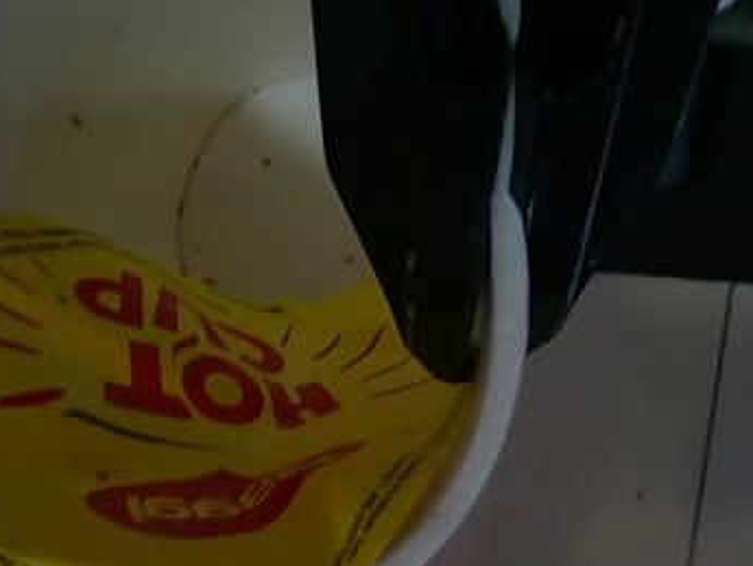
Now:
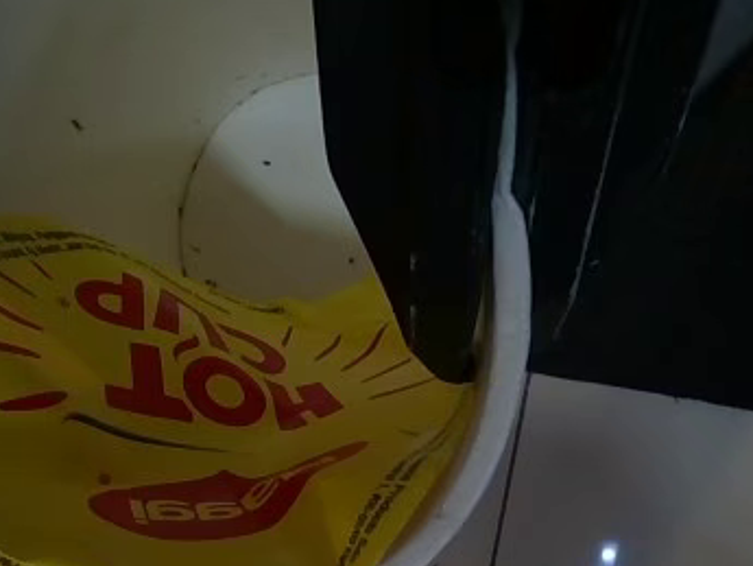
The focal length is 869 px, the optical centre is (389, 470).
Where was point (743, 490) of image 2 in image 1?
out of view
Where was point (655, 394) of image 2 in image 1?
out of view
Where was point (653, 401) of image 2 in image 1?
out of view
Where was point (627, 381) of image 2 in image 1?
out of view
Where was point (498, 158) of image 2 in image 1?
on the gripper
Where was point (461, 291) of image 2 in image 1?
on the gripper
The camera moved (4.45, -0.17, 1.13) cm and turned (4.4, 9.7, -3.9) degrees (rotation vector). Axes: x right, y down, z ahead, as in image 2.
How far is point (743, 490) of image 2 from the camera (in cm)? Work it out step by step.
Match in image 1: out of view, so can't triangulate
Depth by eye ~ 69.5 cm
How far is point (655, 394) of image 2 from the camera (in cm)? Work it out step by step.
Match in image 1: out of view, so can't triangulate
Depth by eye ~ 68.2 cm
